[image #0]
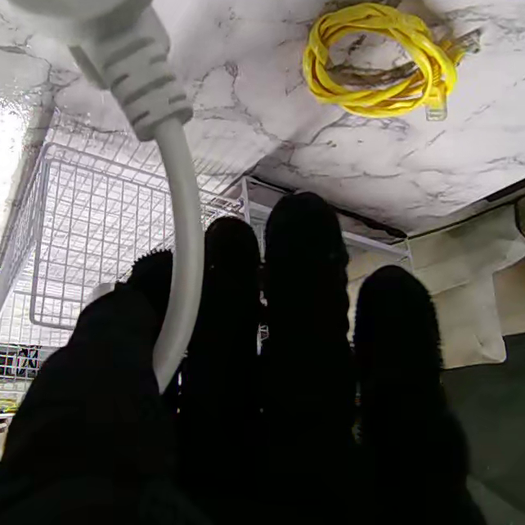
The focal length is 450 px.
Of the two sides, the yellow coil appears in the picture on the right.
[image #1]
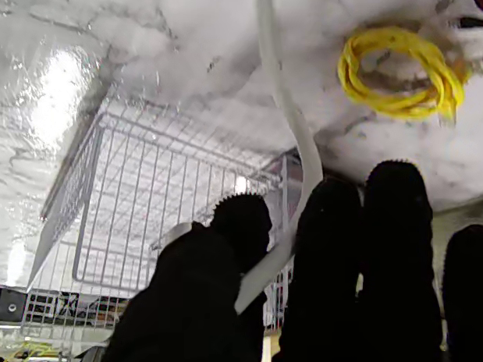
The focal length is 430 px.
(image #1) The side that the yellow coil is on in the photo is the right.
